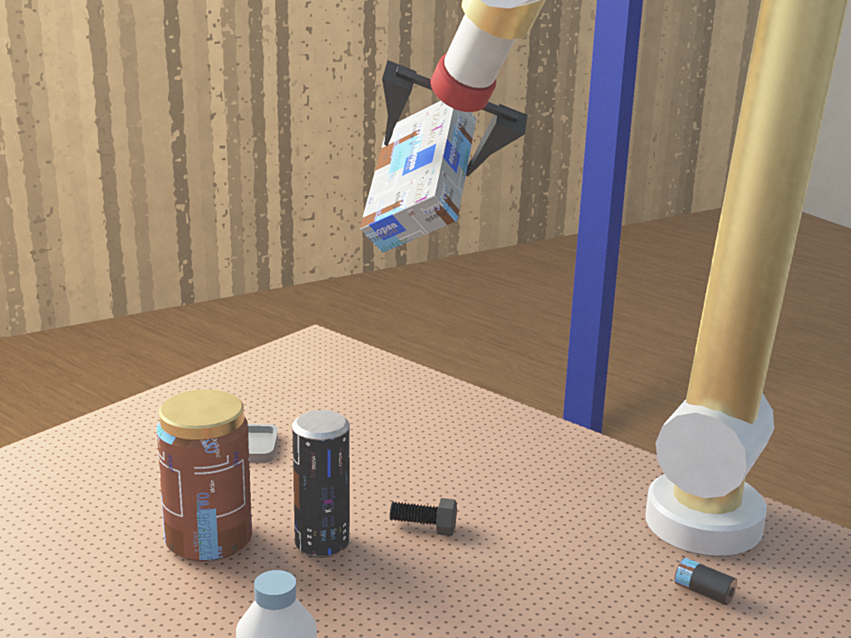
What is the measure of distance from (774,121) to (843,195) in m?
4.065

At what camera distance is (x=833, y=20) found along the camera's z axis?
3.035 ft

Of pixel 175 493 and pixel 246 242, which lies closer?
pixel 175 493

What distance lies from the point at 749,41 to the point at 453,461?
3.909m

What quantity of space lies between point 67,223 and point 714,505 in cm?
277.9

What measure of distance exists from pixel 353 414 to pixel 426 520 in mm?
263

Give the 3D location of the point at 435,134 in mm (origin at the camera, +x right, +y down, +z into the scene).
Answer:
(11, -191, 1186)

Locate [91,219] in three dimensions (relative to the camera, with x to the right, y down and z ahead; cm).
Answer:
(-102.7, -30.5, 351.6)

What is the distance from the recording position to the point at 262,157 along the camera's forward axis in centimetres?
374.5

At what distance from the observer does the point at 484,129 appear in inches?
164.11

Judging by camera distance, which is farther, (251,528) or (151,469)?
(151,469)

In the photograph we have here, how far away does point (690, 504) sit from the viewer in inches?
43.96

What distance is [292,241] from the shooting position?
3.913 meters

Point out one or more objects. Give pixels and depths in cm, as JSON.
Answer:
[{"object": "can", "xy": [322, 483], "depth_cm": 105.1}, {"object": "box", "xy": [419, 177], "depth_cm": 115.0}]

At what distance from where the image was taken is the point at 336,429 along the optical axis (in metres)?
1.042

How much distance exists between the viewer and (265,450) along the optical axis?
4.158 feet

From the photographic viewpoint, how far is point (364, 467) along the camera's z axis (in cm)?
124.5

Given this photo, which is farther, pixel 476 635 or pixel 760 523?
pixel 760 523
